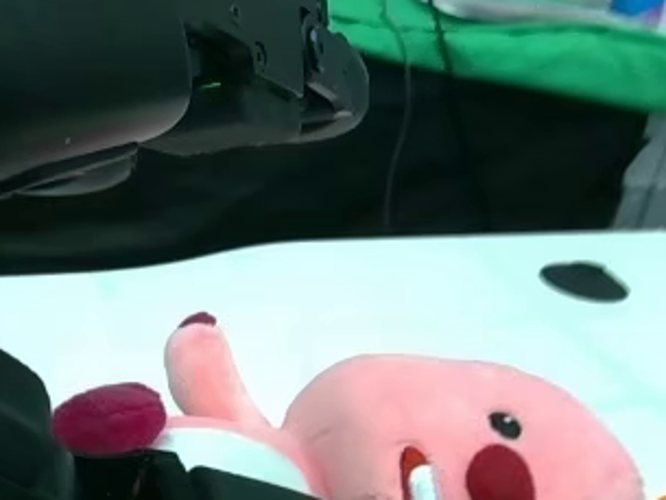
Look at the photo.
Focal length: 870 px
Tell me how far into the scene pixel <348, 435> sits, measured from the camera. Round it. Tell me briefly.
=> 25 centimetres from the camera.
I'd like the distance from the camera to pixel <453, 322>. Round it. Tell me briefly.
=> About 55 centimetres from the camera.
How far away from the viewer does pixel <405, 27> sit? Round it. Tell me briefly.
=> It's 91 centimetres away.
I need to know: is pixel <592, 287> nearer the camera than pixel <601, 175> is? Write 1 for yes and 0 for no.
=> 1
